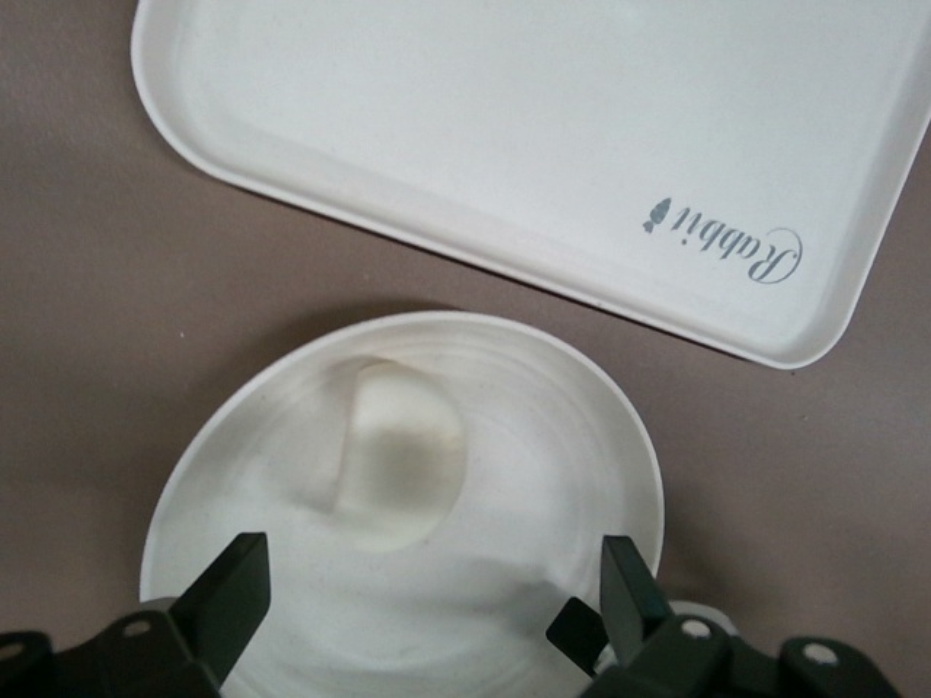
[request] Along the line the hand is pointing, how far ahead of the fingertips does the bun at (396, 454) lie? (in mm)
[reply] 51 millimeters
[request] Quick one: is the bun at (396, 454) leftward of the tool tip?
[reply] Yep
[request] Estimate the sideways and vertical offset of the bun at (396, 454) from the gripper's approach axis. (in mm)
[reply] 18 millimeters to the left, 20 millimeters up
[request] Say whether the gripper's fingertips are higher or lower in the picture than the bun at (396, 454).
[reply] Lower
